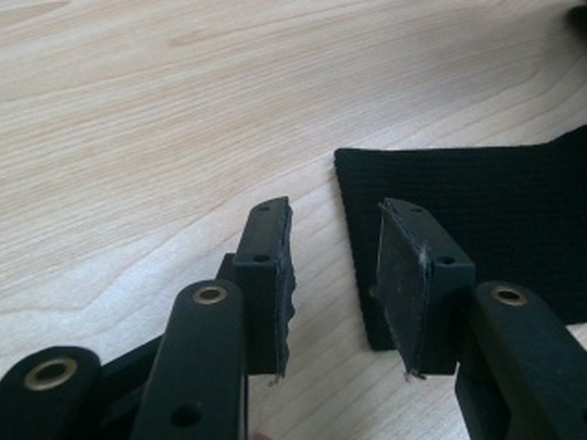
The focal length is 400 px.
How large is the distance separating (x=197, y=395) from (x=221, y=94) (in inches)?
5.87

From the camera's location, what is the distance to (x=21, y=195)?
150mm

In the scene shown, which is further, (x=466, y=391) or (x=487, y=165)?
(x=487, y=165)

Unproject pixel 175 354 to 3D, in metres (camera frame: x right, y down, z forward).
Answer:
(-0.017, 0.019, 0.058)

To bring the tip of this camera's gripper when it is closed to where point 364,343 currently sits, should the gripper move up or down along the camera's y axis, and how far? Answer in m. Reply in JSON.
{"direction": "down", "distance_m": 0.032}

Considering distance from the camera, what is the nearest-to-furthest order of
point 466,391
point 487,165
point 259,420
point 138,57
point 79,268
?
1. point 466,391
2. point 259,420
3. point 79,268
4. point 487,165
5. point 138,57

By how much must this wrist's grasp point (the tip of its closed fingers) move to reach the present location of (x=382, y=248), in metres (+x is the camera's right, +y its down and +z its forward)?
(0.011, 0.000, -0.014)

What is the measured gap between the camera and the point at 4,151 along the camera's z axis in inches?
6.25

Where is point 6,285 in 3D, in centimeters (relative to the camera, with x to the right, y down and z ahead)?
(-9.6, 2.2, 13.3)

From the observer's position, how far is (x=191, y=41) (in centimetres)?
19.2

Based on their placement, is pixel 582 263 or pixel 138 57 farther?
pixel 138 57

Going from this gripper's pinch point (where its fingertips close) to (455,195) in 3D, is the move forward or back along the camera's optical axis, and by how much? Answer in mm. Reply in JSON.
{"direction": "forward", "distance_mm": 37}

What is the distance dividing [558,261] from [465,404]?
94 millimetres

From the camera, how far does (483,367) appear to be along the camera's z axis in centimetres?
6.8

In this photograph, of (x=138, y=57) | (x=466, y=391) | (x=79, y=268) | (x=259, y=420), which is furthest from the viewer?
(x=138, y=57)

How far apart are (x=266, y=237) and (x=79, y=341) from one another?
82 mm

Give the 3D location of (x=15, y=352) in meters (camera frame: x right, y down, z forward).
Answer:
(-0.086, 0.041, 0.123)

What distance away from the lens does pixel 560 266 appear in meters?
0.138

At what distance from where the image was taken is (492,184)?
15.3 cm

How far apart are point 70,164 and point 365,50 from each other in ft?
0.465

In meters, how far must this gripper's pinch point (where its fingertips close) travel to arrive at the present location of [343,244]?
0.030

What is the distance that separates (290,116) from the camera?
0.172 m

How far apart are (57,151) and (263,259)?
125mm

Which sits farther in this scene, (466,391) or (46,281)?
(46,281)

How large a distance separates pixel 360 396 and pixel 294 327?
0.029 metres

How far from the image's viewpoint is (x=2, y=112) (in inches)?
6.60

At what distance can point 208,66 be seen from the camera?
184 millimetres
